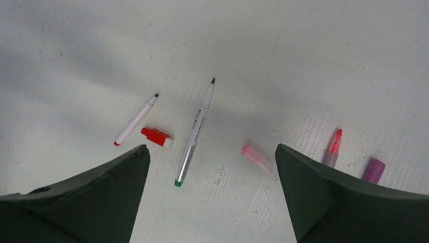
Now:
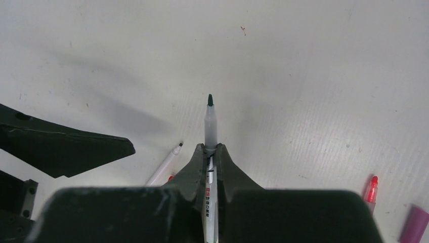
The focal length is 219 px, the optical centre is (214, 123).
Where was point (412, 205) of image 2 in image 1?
[370, 158]
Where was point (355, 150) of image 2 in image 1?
[324, 104]
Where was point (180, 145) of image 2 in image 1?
[156, 95]
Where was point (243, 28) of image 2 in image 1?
out of view
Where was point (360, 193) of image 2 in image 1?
[326, 146]
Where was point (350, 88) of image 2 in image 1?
[323, 44]
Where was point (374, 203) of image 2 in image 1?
[337, 154]
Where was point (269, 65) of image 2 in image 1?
[249, 18]
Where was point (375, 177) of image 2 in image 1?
[340, 130]
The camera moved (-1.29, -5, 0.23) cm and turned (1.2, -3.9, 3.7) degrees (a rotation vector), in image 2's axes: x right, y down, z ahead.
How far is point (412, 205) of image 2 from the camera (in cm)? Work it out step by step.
Same point in image 1: (370, 158)
Lens distortion: small
Corrected for the turn = (370, 158) rotated by (-1.2, 3.9, -3.7) degrees = (396, 154)
Disparity in y = 154 - 205 = -51 px
Pixels from centre = 154 - 123 = 31 px
Depth = (focal length * move down - pixels from centre * move ahead) / disparity = (219 * (-5) - 31 * 0.23) / (-51) = (-1095 - 7.13) / (-51) = -1102.13 / (-51) = 21.6 cm
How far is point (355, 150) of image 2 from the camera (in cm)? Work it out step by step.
Same point in image 1: (324, 104)
Lens distortion: small
Corrected for the turn = (324, 104) rotated by (-1.2, 3.9, -3.7) degrees = (342, 100)
Disparity in y = 100 - 150 = -50 px
Pixels from centre = 100 - 123 = -23 px
Depth = (focal length * move down - pixels from centre * move ahead) / disparity = (219 * (-5) - (-23) * 0.23) / (-50) = (-1095 - (-5.29)) / (-50) = -1089.71 / (-50) = 21.8 cm
